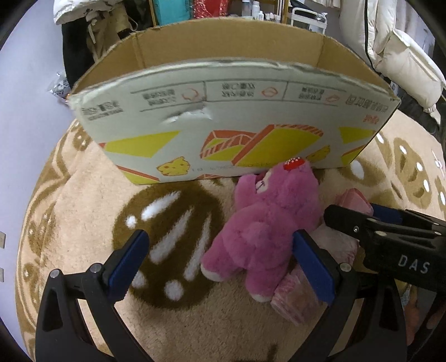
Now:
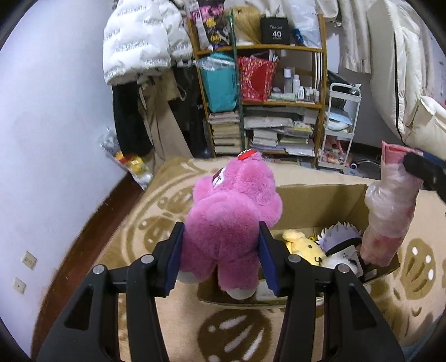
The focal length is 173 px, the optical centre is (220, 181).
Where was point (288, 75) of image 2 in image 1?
[247, 0]
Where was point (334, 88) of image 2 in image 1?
[296, 12]
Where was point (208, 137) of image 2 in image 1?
hidden
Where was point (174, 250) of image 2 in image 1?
on the gripper
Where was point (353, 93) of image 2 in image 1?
[318, 19]
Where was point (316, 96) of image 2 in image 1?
[276, 20]
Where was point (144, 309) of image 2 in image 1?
on the gripper
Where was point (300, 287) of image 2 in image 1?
on the gripper
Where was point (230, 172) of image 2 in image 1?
moved
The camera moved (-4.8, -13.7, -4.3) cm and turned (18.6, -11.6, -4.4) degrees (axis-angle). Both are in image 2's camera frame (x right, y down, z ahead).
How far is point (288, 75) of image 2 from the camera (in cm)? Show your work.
In image 1: (247, 0)
Lens distortion: too large to triangulate
Estimated depth ≈ 77.4 cm
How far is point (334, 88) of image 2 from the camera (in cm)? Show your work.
In image 1: (296, 12)
Lens distortion: too large to triangulate
Estimated depth ≈ 64.6 cm
